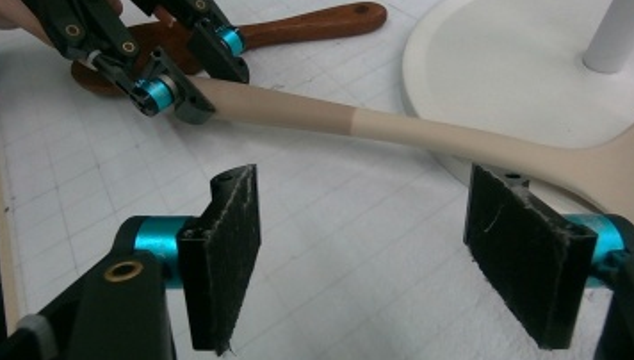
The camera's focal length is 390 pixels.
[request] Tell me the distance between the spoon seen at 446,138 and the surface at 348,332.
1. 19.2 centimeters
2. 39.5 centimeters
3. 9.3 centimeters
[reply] 3
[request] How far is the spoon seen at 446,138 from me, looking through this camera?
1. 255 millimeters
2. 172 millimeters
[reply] 2
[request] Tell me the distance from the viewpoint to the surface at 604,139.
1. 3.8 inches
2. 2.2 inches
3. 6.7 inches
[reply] 3
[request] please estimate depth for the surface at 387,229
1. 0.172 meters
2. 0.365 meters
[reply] 1
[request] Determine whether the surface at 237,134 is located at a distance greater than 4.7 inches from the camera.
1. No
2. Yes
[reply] 2
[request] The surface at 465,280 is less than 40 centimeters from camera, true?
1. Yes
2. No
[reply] 1
